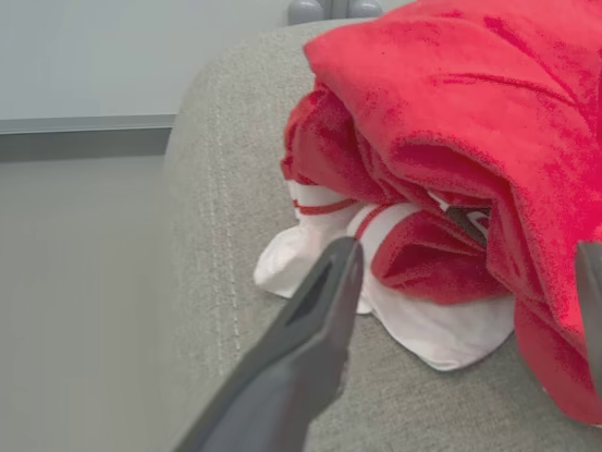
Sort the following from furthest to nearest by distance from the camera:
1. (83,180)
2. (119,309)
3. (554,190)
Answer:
(83,180), (119,309), (554,190)

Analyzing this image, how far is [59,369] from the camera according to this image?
1.762 ft

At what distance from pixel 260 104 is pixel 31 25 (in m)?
0.420

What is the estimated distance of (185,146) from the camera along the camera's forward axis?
31.4cm

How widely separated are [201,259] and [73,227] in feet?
1.453

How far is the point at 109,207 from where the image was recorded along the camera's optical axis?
0.671 m

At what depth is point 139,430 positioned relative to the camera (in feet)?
1.638

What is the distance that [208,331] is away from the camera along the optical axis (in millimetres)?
225

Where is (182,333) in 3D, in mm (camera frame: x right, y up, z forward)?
(-45, -43, 236)

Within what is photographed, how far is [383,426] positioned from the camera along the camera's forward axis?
0.556 feet

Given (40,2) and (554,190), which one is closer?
(554,190)

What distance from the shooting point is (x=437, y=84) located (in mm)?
133

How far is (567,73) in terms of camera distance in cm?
14.1

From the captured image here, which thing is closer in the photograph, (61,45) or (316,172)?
(316,172)

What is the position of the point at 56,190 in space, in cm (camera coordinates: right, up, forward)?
(-26.6, 4.2, 68.7)

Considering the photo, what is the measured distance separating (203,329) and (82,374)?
0.353 meters

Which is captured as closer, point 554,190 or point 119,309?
point 554,190

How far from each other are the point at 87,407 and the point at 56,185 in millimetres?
284

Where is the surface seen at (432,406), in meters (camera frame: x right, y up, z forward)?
(0.041, -0.058, 0.167)

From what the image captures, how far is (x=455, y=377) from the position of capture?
0.564 feet

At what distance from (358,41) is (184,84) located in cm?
55.5

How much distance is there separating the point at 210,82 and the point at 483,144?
0.246 metres

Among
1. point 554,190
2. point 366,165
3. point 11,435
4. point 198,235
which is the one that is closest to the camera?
point 554,190
